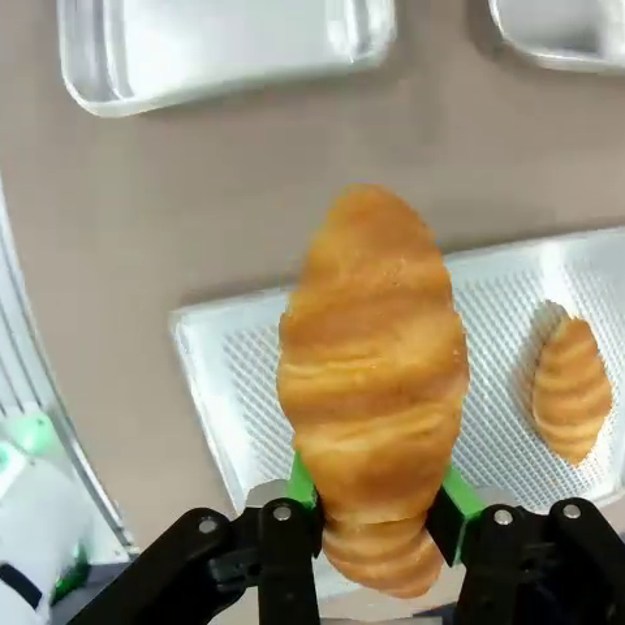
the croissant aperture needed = 1.9 in.
